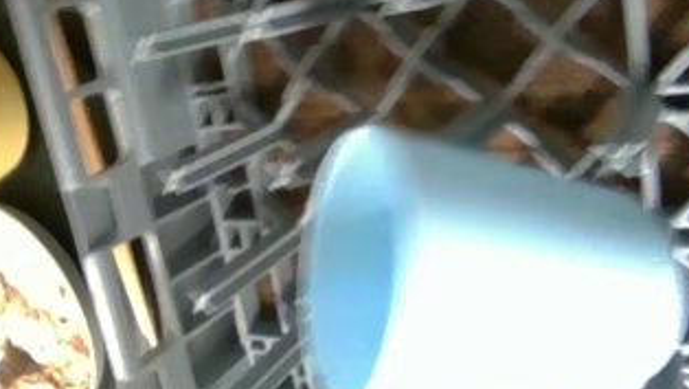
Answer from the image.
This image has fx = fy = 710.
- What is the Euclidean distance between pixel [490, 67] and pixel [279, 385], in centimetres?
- Approx. 20.8 centimetres
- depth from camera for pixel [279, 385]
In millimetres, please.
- Approx. 398 millimetres
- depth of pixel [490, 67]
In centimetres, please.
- Approx. 30.0 centimetres
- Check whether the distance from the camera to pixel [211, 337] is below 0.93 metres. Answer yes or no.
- Yes
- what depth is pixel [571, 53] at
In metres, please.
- Approx. 0.273 metres
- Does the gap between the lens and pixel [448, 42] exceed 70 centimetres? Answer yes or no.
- No
